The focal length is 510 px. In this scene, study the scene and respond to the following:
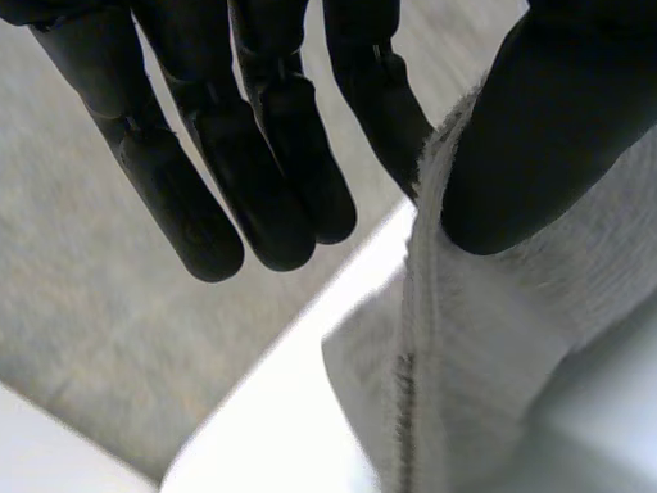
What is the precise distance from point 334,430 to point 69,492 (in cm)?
24.2

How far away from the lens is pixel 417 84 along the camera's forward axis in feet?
1.898

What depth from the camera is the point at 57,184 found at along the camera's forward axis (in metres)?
0.485

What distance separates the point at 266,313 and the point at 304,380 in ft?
0.428

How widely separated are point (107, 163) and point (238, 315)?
19.8cm

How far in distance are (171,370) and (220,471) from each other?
0.449 ft

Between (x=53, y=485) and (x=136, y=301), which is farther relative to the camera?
(x=136, y=301)

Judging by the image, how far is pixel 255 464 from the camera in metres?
0.390

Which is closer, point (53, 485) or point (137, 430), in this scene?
point (53, 485)

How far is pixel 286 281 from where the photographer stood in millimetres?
552

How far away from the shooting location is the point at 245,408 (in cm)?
48.2

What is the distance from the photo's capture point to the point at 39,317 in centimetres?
48.9

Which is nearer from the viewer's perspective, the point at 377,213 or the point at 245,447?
the point at 245,447

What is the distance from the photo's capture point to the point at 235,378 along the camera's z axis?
0.541 metres

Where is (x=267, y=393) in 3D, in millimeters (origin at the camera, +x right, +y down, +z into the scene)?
(-58, 139, 471)

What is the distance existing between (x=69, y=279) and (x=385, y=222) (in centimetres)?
33.1

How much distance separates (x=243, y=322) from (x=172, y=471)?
0.549 feet

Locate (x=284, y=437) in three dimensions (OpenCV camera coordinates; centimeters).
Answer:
(-3.5, 14.9, 38.7)

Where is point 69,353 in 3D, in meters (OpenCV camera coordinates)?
(-0.257, 0.107, 0.499)

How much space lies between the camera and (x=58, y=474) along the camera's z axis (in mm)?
421

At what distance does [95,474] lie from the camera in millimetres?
456
